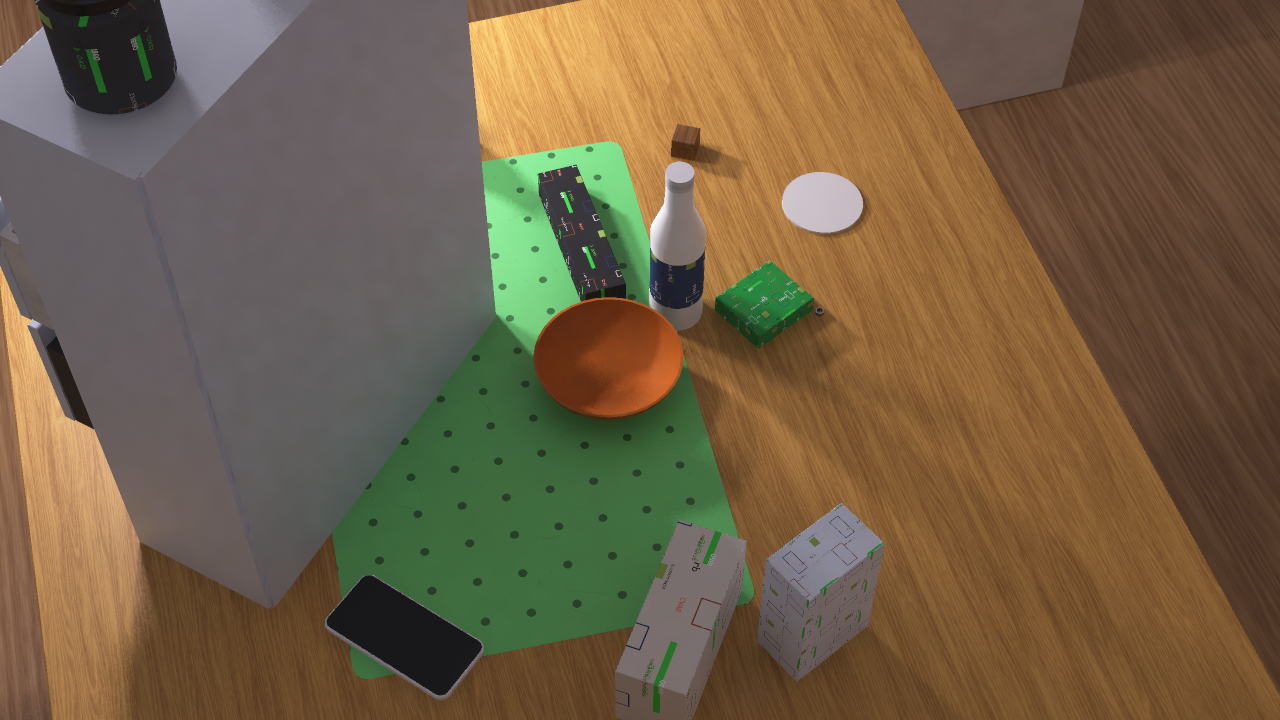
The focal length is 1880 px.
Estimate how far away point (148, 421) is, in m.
1.71
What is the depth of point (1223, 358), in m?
2.99
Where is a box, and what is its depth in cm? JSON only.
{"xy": [680, 625], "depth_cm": 178.4}
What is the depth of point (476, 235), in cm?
198.7
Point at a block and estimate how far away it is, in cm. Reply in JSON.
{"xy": [685, 142], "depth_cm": 225.4}
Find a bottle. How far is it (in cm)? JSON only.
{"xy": [678, 251], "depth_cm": 200.8}
